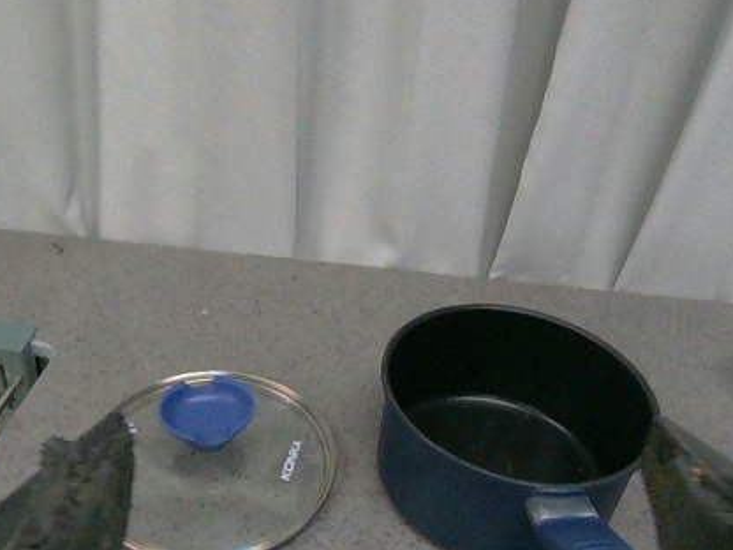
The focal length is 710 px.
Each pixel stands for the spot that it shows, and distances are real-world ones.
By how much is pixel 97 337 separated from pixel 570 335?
0.378m

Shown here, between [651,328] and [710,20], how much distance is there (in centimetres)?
27.1

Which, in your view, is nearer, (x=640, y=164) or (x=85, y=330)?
(x=85, y=330)

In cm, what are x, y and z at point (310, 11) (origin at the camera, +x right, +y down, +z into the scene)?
(-4.8, -22.5, 61.1)

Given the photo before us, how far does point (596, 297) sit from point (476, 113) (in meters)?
0.227

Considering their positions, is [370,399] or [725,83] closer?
[370,399]

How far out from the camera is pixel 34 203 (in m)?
0.704

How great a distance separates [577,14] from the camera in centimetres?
58.2

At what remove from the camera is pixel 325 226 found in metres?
0.717

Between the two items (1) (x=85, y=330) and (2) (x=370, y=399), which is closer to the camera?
(2) (x=370, y=399)

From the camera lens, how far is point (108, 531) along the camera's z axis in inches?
3.34

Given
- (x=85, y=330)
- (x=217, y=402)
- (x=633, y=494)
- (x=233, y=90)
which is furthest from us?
(x=233, y=90)

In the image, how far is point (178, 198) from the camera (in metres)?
0.695

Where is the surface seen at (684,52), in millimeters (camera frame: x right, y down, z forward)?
(269, -189, 626)

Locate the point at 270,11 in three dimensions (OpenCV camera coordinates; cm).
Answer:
(-8.1, -22.0, 59.5)

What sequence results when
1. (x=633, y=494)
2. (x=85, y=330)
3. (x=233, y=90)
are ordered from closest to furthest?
(x=633, y=494), (x=85, y=330), (x=233, y=90)

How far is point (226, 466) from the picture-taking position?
0.468 m

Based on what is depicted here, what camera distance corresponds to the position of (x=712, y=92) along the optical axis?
60.9 cm

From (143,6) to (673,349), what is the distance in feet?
1.834

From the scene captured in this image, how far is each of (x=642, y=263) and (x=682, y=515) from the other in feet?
2.180

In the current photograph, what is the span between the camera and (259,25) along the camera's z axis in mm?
601

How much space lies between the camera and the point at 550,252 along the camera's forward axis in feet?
2.332

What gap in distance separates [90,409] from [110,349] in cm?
7.3
